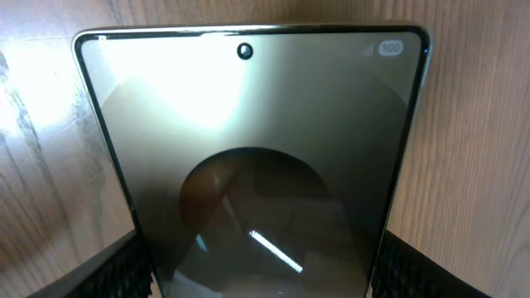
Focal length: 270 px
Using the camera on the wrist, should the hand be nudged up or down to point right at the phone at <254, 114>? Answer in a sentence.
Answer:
To point straight at the phone at <254, 114>, the robot's hand shifts in its camera picture up.
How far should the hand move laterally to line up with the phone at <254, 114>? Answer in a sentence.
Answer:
With respect to the gripper tips, the lateral displacement of the phone at <254, 114> is 2 millimeters left.
